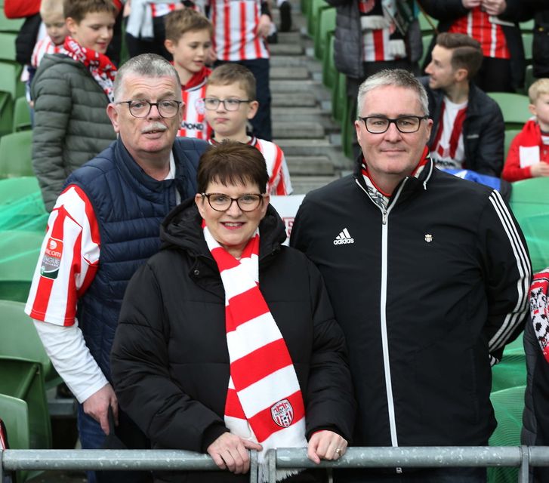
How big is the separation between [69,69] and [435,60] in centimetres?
276

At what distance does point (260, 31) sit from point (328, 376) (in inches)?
272

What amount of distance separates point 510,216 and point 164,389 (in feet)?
4.24

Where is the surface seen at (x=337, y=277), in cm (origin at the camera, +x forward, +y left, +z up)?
(542, -19, -11)

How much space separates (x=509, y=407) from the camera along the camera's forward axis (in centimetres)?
660

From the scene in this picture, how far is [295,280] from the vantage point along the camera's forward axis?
517 centimetres

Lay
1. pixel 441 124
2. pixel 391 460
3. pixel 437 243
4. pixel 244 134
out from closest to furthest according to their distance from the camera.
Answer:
pixel 391 460 < pixel 437 243 < pixel 244 134 < pixel 441 124

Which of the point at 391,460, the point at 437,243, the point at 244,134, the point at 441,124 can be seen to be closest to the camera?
the point at 391,460

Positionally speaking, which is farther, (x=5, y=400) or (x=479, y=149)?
(x=479, y=149)

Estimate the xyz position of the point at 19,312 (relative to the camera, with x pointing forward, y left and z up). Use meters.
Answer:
(7.83, 1.14, -0.32)

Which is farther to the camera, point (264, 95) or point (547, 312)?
point (264, 95)

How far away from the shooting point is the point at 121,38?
41.2 feet

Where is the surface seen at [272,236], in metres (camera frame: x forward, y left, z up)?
(5.18, 0.00, 0.01)

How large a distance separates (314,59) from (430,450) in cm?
1167

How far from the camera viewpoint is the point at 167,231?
5.19m

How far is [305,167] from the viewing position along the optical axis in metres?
13.1

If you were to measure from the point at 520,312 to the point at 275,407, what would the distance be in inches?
39.2

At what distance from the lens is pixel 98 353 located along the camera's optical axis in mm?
5729

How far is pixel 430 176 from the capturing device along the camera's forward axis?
5.50 m

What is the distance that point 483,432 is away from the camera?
529cm

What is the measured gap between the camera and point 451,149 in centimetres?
1011

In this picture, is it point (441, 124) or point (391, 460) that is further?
point (441, 124)

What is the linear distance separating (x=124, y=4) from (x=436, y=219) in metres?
7.48
